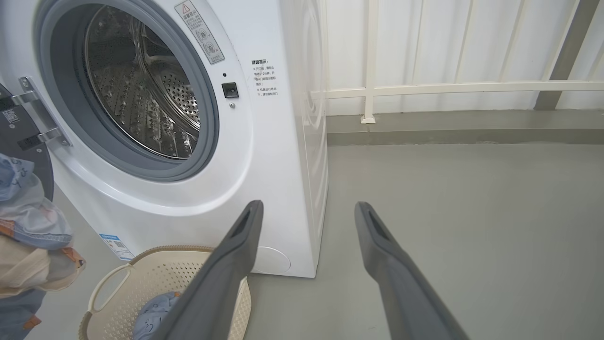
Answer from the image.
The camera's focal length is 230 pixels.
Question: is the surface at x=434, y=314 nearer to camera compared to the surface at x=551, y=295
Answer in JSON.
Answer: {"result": true}

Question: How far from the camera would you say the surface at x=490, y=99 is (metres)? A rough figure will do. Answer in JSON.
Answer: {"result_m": 1.09}

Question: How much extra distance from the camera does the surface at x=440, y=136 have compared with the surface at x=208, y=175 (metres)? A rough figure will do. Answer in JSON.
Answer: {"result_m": 0.58}

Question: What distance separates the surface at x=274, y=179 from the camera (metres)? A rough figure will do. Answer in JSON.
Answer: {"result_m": 0.39}

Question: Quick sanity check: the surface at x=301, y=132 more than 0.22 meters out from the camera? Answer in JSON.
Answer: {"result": true}

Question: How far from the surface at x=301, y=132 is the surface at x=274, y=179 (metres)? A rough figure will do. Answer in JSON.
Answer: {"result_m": 0.09}

